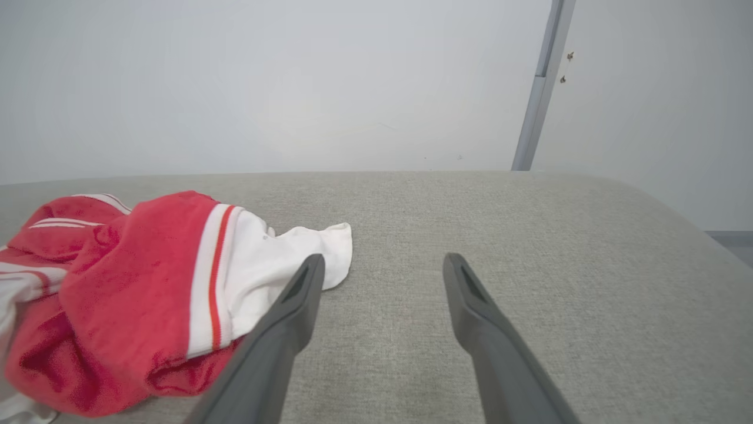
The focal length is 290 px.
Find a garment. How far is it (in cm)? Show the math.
Pixel: (179, 271)
Edge pixels: (173, 194), (181, 395)
Size in the image = sqrt((181 - 173)^2 + (395 - 194)^2) = 201 px
Actual size: about 11.3 cm
Distance = focal length * actual size / size in the image = 290 * 11.3 / 201 = 16.3 cm
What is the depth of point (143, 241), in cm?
15.0
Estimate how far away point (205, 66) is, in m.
0.44
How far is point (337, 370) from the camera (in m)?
0.16
